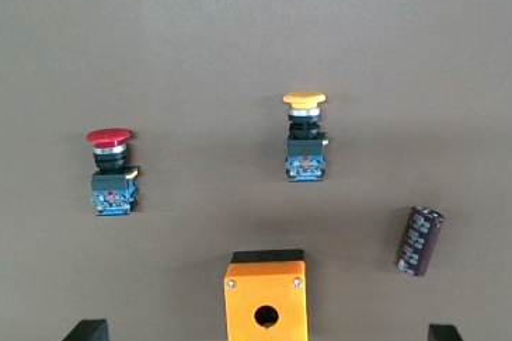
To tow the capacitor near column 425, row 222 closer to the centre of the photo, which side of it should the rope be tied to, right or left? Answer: left
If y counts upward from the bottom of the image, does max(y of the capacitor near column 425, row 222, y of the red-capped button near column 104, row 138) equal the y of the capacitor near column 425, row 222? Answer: no
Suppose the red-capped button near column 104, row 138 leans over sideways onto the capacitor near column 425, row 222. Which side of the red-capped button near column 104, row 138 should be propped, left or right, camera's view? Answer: right
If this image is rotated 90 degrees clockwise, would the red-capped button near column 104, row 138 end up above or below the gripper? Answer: above
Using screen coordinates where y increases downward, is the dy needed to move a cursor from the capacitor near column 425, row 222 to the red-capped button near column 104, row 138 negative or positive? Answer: negative
